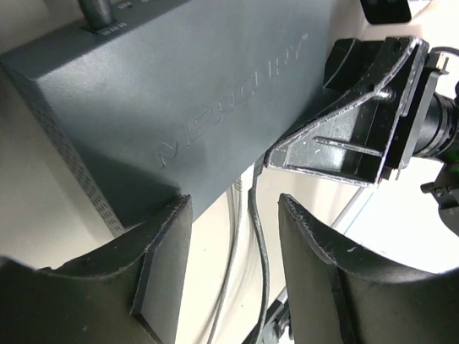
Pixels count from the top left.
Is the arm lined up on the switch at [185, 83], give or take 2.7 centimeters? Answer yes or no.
no
